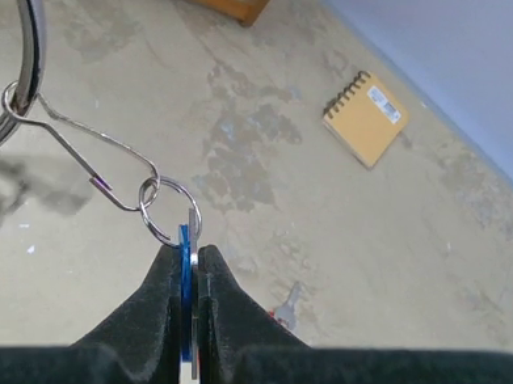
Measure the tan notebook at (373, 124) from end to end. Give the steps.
True span ≈ 8.3 cm
Opposite edges: (343, 92), (391, 142)
Span in the image = √((391 − 343)² + (142 − 92)²) = 69 px
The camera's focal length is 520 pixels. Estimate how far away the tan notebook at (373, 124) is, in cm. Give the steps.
Distance = focal length × true span / span in the image = 520 × 8.3 / 69 = 62.6 cm
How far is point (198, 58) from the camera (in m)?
0.566
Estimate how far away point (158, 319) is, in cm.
9.0
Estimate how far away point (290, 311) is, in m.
0.510
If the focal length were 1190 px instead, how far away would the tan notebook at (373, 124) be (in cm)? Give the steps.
Distance = focal length × true span / span in the image = 1190 × 8.3 / 69 = 143.1 cm
